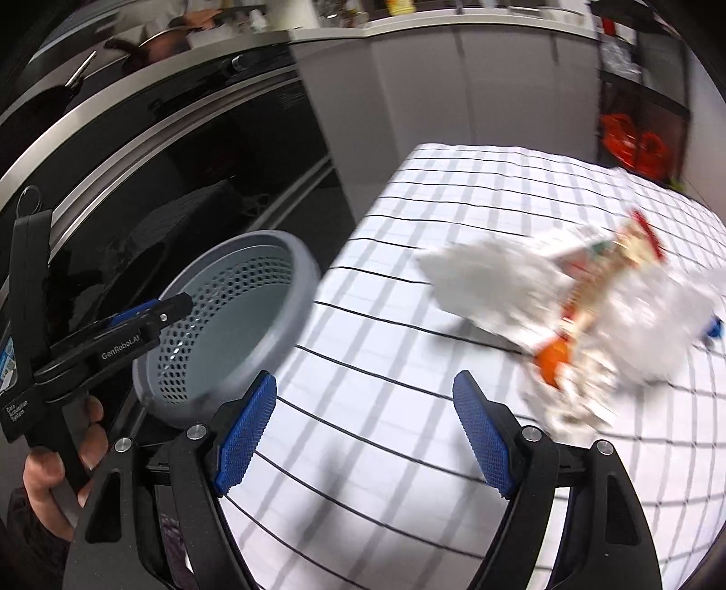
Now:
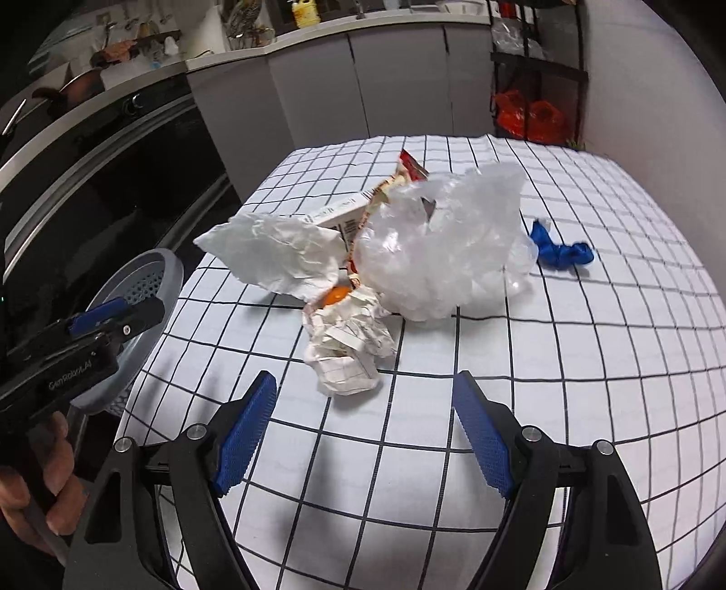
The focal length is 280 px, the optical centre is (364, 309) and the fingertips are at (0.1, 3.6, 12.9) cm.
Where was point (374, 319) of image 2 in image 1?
[609, 387]
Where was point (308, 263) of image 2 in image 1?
[537, 307]
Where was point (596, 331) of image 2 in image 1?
[715, 401]
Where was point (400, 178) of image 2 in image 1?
[635, 240]
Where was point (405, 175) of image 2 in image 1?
[640, 238]
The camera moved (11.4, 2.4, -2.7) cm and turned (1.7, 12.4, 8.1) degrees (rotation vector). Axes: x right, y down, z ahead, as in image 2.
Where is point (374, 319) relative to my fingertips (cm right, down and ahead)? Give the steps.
In image 1: (609, 387)
Lens distortion: too large to triangulate
Depth by eye: about 16.3 cm
Right of the camera = (x - centre x) * depth / focal length = (374 - 364) * 16.3 / 280 = 0.6 cm
Down from the camera = (y - centre y) * depth / focal length = (319 - 309) * 16.3 / 280 = 0.6 cm
From the fingertips = (right, down, depth) - fingertips = (0.6, 0.6, 16.3) - (0.1, 3.6, 12.9) = (0.5, -3.0, 3.4) cm
Would closing now pinch that exact spot? no
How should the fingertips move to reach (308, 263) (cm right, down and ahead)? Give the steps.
In image 1: (537, 307)
Lens distortion: too large to triangulate
Depth by eye: about 20.0 cm
Right of the camera: about -4.1 cm
Down from the camera: about -3.4 cm
From the fingertips = (right, down, depth) - fingertips = (-4.1, -3.4, 20.0) - (0.1, 3.6, 12.9) = (-4.2, -7.0, 7.1) cm
Would closing now pinch that exact spot? no
